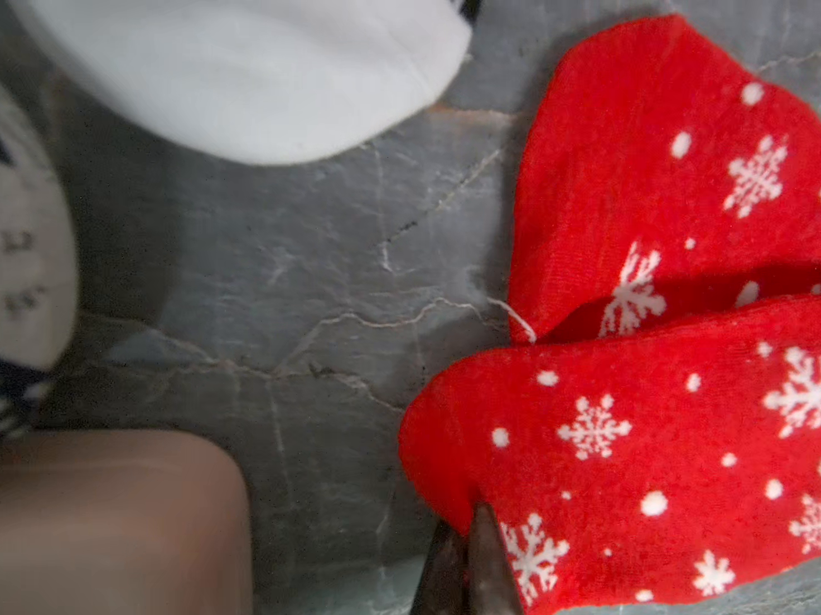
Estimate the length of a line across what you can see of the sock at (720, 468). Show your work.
Real span: about 7.4 cm
Edge pixels: (693, 318), (741, 583)
Span in pixels = sqrt((741 - 693)^2 + (583 - 318)^2) = 269 px
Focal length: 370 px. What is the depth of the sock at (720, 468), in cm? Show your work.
Distance from the camera = focal length * real span / span in pixels = 370 * 7.4 / 269 = 10.2 cm
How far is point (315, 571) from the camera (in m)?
0.090
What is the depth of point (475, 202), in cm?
8.2
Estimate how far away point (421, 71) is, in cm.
6.8
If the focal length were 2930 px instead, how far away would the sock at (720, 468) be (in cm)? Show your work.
Distance from the camera = focal length * real span / span in pixels = 2930 * 7.4 / 269 = 80.6 cm
